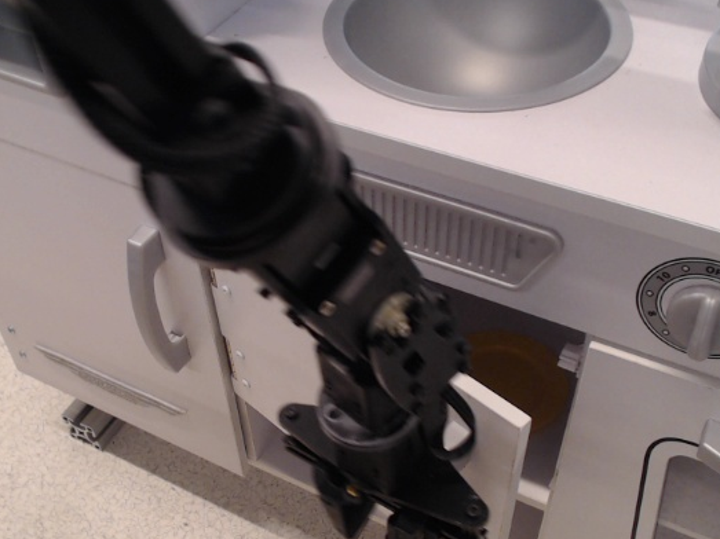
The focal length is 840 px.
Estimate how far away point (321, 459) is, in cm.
36.9
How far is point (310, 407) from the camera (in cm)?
37.0
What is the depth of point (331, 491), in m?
0.369
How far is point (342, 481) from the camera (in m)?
0.366
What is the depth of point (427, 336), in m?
0.272
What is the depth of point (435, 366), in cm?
28.9
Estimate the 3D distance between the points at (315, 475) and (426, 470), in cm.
5.2
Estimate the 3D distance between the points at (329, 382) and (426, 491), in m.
0.069
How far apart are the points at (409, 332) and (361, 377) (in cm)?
2.9
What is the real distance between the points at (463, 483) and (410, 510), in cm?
2.6
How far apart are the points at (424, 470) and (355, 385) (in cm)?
7.6
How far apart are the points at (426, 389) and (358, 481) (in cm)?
7.0
